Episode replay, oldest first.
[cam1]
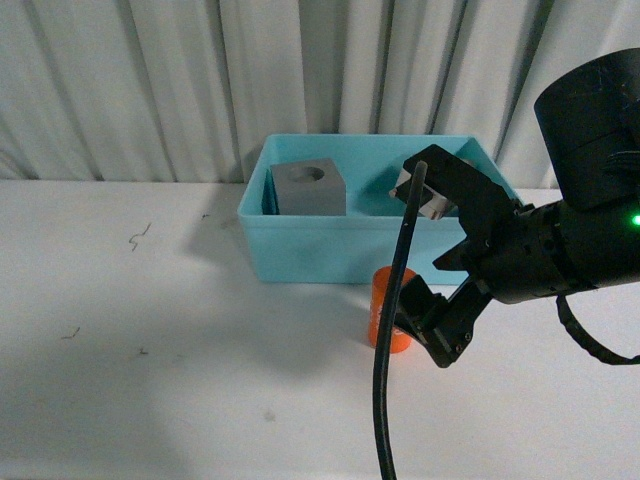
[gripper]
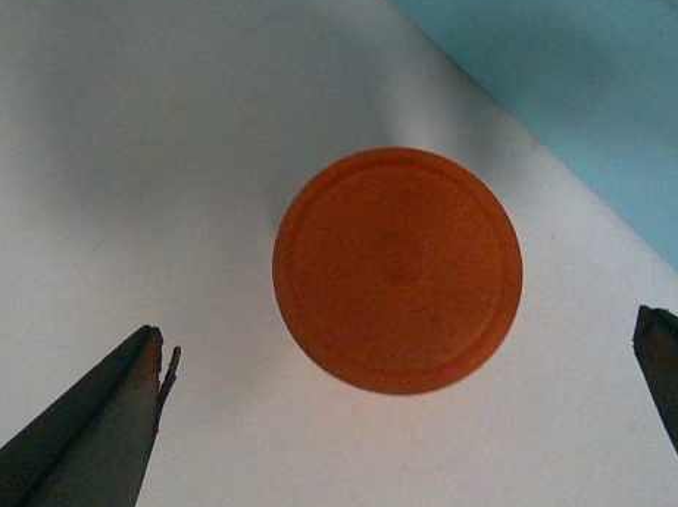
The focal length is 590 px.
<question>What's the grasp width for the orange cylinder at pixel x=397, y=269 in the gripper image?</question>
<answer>4.6 centimetres</answer>
